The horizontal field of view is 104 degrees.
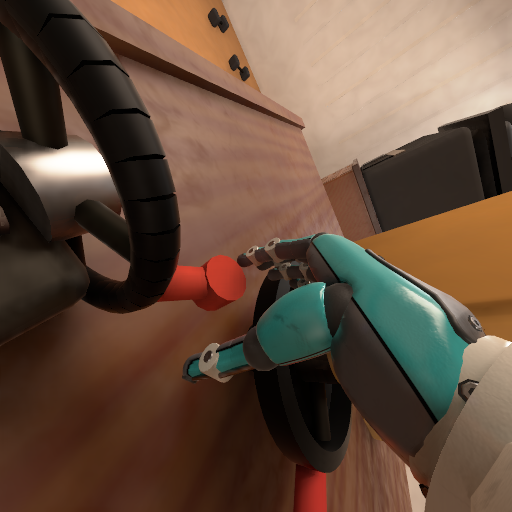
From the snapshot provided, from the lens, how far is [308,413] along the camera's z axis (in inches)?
7.31

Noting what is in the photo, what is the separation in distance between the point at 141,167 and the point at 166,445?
182mm

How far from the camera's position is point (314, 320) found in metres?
0.05

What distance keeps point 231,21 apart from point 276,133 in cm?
468.8

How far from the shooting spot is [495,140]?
5.304 feet

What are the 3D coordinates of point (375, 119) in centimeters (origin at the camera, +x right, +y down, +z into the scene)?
(192.9, -220.3, 319.3)

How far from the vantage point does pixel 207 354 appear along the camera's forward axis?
0.08 meters

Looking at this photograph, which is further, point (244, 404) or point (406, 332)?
point (244, 404)

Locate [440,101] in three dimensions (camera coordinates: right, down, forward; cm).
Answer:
(264.1, -221.1, 283.1)

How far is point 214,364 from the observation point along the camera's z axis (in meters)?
0.07

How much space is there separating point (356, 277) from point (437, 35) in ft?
14.83

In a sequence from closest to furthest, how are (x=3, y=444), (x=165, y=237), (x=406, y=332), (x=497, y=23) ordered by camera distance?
1. (x=406, y=332)
2. (x=165, y=237)
3. (x=3, y=444)
4. (x=497, y=23)

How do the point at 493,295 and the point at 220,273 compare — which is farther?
the point at 493,295

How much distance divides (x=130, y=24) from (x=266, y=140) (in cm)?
31.5

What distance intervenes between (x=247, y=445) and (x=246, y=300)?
0.14 m

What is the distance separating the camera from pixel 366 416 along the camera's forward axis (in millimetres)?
43

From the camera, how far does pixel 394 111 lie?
3.06 metres

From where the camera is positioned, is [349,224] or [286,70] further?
[286,70]

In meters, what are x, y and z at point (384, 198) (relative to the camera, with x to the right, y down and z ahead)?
(1.347, -0.603, 2.073)

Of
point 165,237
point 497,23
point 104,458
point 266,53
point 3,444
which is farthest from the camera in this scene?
point 266,53

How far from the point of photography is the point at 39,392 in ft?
0.33

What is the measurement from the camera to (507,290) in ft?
0.91

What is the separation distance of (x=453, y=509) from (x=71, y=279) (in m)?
0.12
